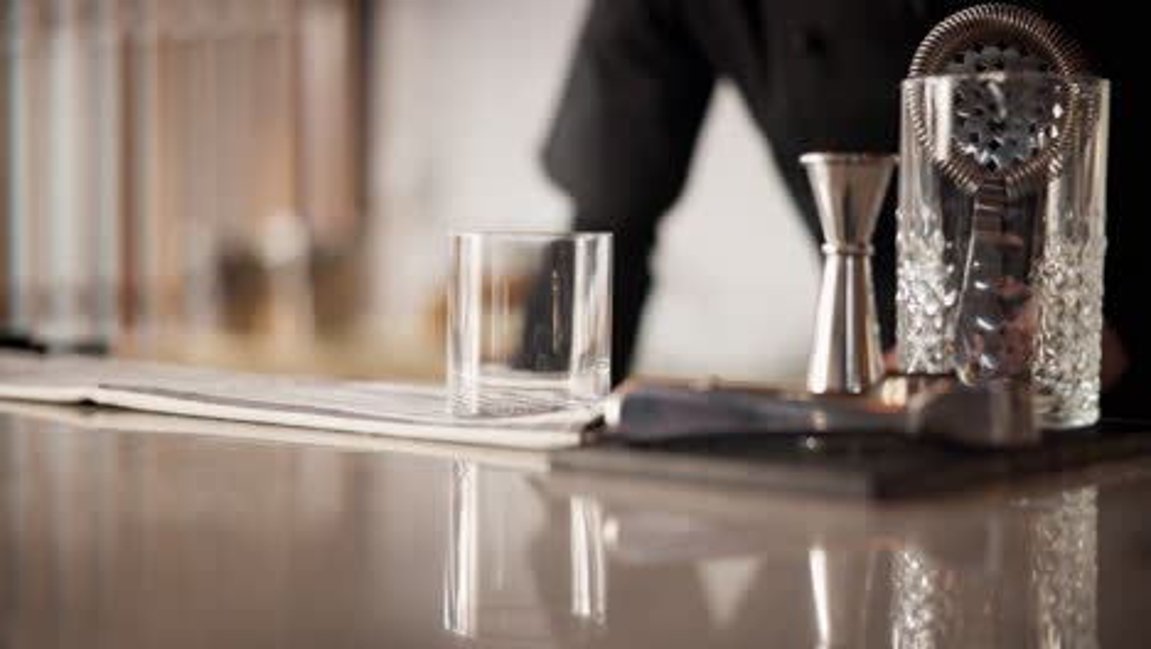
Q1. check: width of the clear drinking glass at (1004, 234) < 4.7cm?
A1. no

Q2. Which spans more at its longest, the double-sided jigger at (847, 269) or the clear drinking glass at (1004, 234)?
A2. the clear drinking glass

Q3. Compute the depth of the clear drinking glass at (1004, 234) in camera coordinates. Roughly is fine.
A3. 100cm

